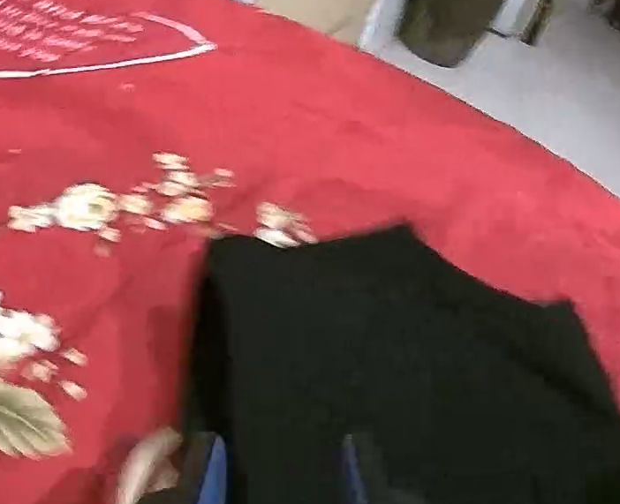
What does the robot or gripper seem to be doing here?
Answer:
It seems to be handling or arranging a piece of black fabric, possibly a garment.
How far off is the spot near x=405, y=387 from whoever took this picture (inches)? Return JSON.
Answer:
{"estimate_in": 7.6}
What distance separates the surface at x=610, y=147 from the camera (inches)? Return JSON.
Answer:
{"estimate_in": 76.1}
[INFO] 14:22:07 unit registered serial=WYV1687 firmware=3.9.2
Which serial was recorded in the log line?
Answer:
The serial recorded was WYV1687.
Is the surface at x=593, y=314 nearer to the camera than the surface at x=433, y=402, or the other way round? Return JSON.
Answer:
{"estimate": "surface at x=433, y=402"}
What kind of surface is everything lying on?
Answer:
It is a bright red cloth decorated with pale flowers.
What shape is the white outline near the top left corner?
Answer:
Only part of it is visible, but it curves to a pointed tip on its right side.
